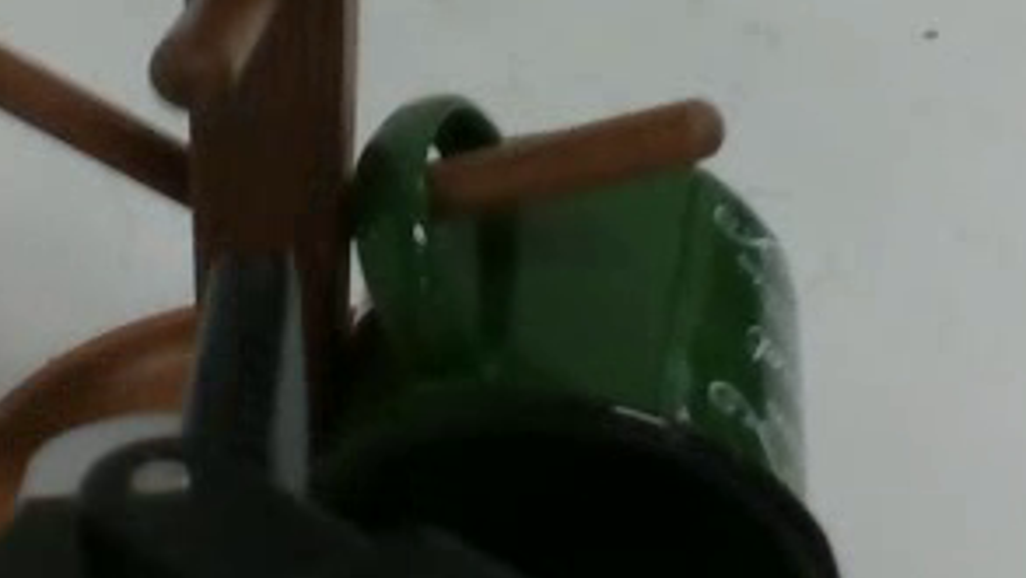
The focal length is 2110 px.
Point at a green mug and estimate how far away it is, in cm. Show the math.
Location: (572, 380)
Edges: (352, 346), (797, 396)
Apparent span = sqrt((797 - 352)^2 + (396 - 346)^2) = 448 px
Real span: about 7.2 cm
Depth = focal length * real span / apparent span = 2110 * 7.2 / 448 = 33.9 cm
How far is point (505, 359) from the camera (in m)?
0.317
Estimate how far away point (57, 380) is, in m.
0.439
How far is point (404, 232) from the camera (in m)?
0.318
